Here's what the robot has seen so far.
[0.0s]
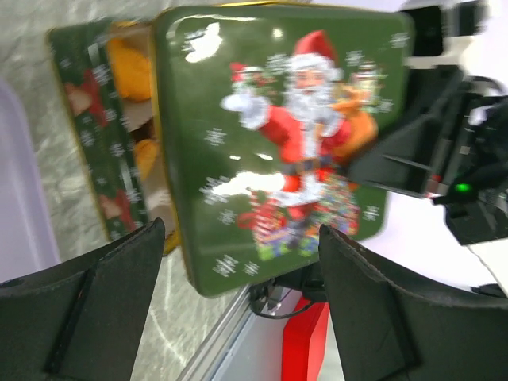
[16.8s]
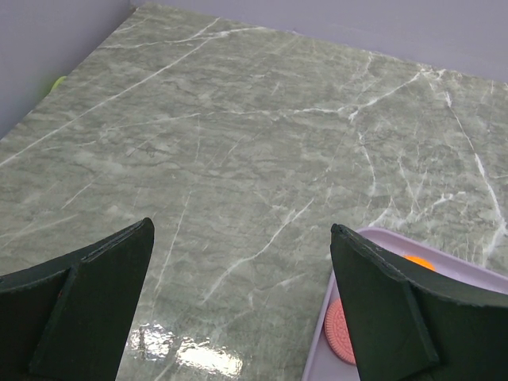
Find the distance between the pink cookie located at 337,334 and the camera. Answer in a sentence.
Measured from the camera, the pink cookie located at 337,334 is 8.0 inches away.
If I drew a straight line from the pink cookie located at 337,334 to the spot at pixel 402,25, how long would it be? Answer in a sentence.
distance from the pink cookie located at 337,334 to the spot at pixel 402,25 is roughly 15.9 inches
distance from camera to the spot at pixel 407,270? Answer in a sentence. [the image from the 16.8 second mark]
The distance from the camera to the spot at pixel 407,270 is 3.5 inches.
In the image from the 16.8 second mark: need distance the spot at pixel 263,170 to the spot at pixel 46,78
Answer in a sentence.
The distance of the spot at pixel 263,170 from the spot at pixel 46,78 is about 10.6 inches.
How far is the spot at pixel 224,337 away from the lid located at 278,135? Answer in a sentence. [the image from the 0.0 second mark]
The real-world distance between the spot at pixel 224,337 and the lid located at 278,135 is approximately 15.7 inches.
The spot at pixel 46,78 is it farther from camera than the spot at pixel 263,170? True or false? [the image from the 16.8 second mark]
true
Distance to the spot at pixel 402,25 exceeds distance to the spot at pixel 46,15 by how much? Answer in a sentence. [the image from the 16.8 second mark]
The range offset of the spot at pixel 402,25 beyond the spot at pixel 46,15 is 3.3 inches.
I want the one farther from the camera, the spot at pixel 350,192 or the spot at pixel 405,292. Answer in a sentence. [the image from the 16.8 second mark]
Comparing the spot at pixel 405,292 and the spot at pixel 350,192, the more distant object is the spot at pixel 350,192.
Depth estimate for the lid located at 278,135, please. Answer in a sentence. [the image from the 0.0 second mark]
The estimated depth of the lid located at 278,135 from the camera is 7.1 inches.
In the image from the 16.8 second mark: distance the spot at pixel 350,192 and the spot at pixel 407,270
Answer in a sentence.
The straight-line distance between the spot at pixel 350,192 and the spot at pixel 407,270 is 8.2 inches.
